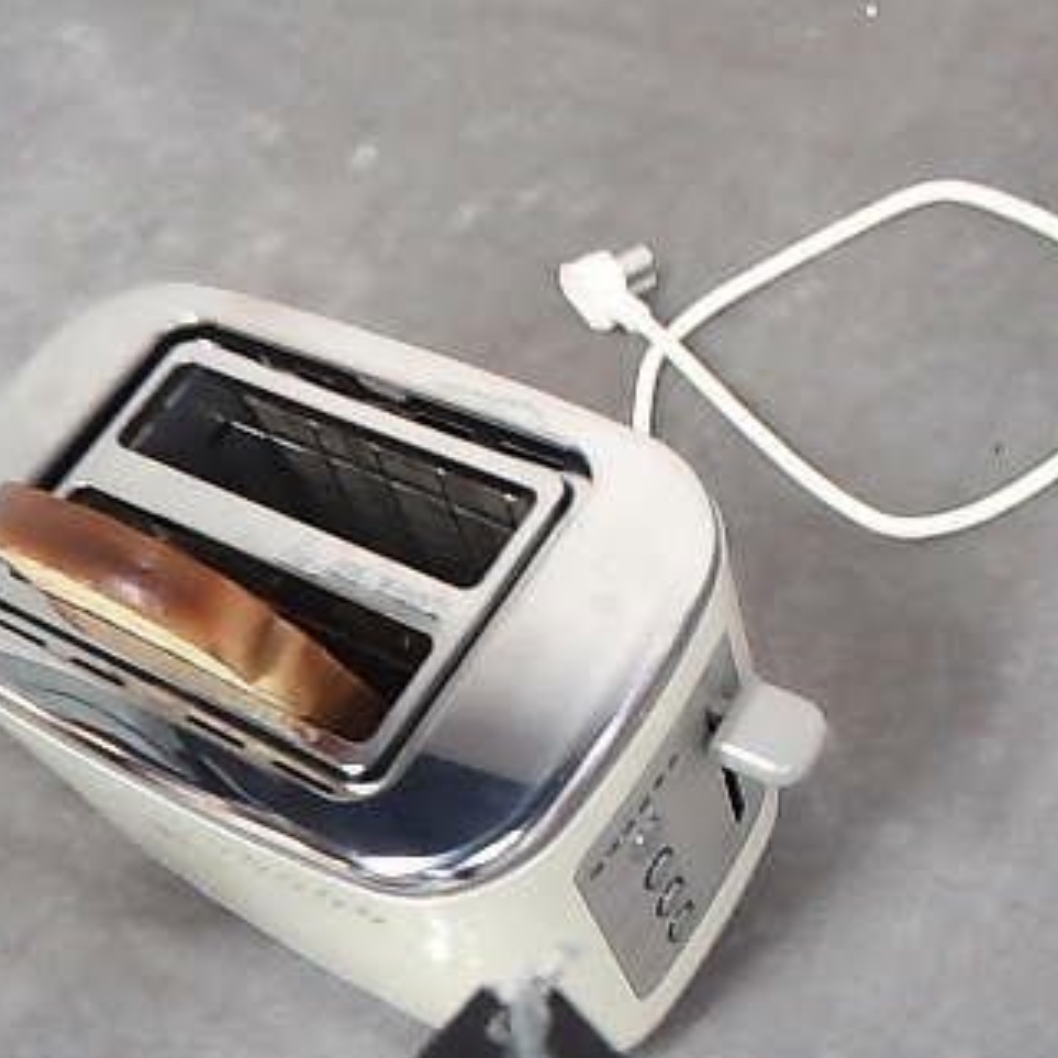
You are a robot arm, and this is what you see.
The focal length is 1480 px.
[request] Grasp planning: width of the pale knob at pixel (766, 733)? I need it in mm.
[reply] 28 millimetres.
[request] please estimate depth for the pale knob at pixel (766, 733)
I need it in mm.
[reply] 407 millimetres.
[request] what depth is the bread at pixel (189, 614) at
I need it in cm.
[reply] 35 centimetres.
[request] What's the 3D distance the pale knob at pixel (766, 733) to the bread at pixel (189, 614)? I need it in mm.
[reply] 158 millimetres.
